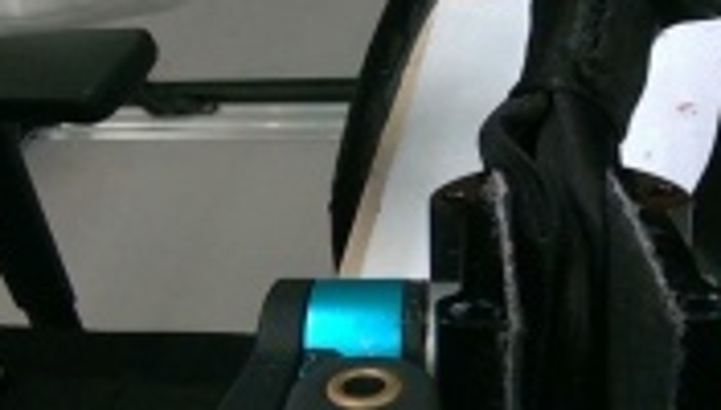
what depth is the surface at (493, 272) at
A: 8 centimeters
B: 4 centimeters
A
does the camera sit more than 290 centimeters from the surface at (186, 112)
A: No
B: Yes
A
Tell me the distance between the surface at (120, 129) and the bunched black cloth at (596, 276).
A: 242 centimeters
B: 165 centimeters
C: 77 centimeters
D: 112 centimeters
B
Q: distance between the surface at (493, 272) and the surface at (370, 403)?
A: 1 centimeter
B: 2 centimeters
B
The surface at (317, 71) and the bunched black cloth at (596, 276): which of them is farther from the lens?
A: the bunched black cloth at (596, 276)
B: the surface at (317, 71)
B
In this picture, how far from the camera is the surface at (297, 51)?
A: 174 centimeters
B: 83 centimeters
A
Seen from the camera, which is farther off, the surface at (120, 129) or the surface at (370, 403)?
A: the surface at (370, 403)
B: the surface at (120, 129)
B
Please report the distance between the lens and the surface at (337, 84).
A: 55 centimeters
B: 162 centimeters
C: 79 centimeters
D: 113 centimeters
B
